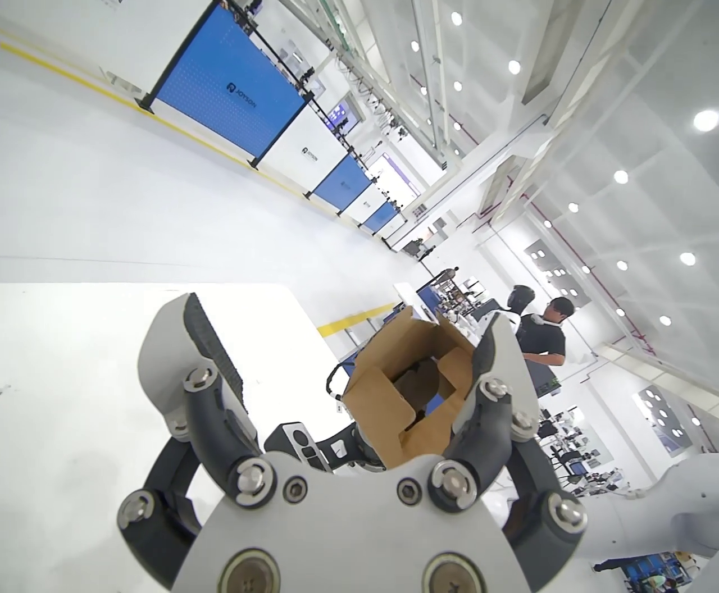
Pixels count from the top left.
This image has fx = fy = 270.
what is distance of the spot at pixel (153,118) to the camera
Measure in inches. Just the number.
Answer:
88.8
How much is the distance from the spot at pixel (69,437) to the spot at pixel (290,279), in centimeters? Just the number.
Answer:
221.2
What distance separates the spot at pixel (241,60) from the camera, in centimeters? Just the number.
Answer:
237.5
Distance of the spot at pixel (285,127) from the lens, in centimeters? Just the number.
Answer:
318.5
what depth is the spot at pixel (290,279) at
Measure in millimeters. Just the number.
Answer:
2419
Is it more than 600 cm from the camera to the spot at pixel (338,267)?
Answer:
No
